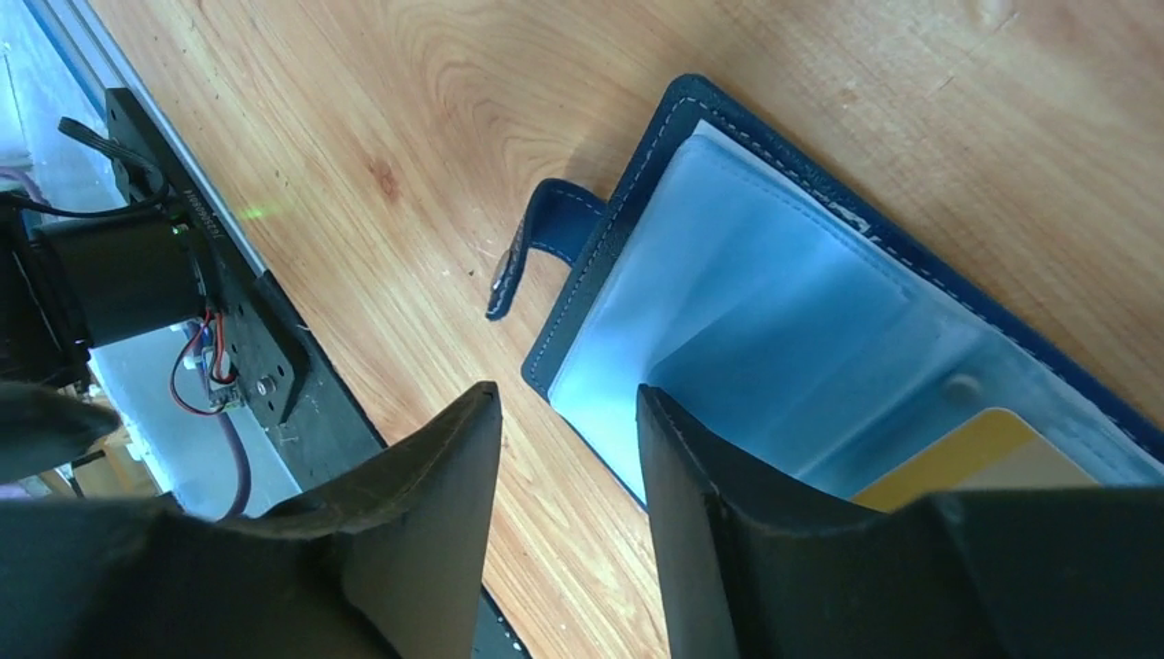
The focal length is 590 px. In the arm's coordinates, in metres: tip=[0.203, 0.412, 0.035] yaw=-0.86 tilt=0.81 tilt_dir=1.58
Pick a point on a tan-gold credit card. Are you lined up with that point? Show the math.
Tan-gold credit card: pixel (991, 453)
Going straight down, the gripper lands at: (592, 374)
Error right in the picture ≈ 0.090 m
Error up in the picture ≈ 0.016 m (measured parallel to the ground, though from here the point appears below the landing spot)
Picture right, in the arm's axes = (cos(yaw), sin(yaw)) = (cos(-0.86), sin(-0.86)) = (0.652, -0.758)
Picture up, in the arm's axes = (-sin(yaw), cos(yaw)) = (0.758, 0.652)
Move = error right × picture right + error up × picture up = 0.090 × (0.652, -0.758) + 0.016 × (0.758, 0.652) = (0.071, -0.058) m
New position = tip + move = (0.203, 0.412) + (0.071, -0.058) = (0.274, 0.354) m
Length of the move = √(0.071² + (-0.058)²) = 0.092 m
Lined up (within 0.02 m)? 0.092 ≥ 0.02, so no
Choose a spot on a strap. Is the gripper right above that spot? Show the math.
Strap: pixel (563, 212)
Going straight down, the gripper lands at: (592, 374)
Error right in the picture ≈ -0.008 m
Error up in the picture ≈ 0.044 m
Picture right, in the arm's axes = (cos(yaw), sin(yaw)) = (cos(-0.86), sin(-0.86)) = (0.652, -0.758)
Picture up, in the arm's axes = (-sin(yaw), cos(yaw)) = (0.758, 0.652)
Move = error right × picture right + error up × picture up = -0.008 × (0.652, -0.758) + 0.044 × (0.758, 0.652) = (0.028, 0.035) m
New position = tip + move = (0.203, 0.412) + (0.028, 0.035) = (0.231, 0.447) m
Length of the move = √(0.028² + 0.035²) = 0.045 m
Lined up (within 0.02 m)? 0.045 ≥ 0.02, so no
